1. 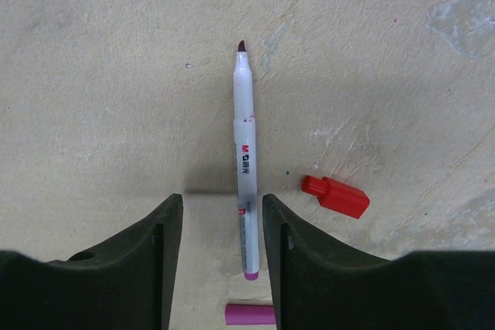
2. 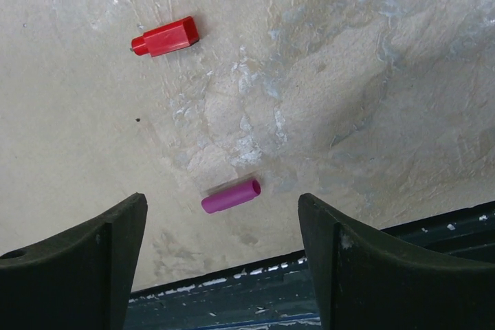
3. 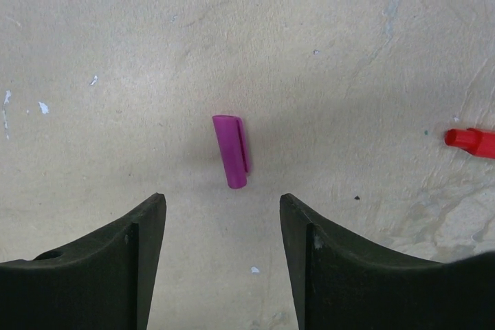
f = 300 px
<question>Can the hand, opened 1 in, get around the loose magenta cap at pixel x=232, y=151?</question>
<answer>yes</answer>
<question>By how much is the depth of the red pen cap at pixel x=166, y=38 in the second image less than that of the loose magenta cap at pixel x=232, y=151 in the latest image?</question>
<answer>0.8 in</answer>
